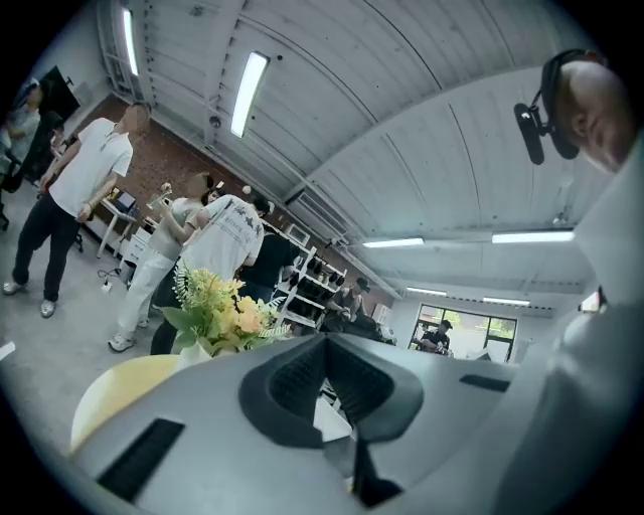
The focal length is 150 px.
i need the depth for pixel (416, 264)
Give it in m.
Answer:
3.452 meters.
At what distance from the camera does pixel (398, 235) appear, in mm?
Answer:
2882 millimeters.
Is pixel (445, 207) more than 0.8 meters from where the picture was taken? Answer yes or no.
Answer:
Yes.
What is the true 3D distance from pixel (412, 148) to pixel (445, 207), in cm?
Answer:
100.3 centimeters.
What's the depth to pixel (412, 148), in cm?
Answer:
131.4 centimeters.
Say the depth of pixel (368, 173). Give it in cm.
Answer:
191.1 centimeters.
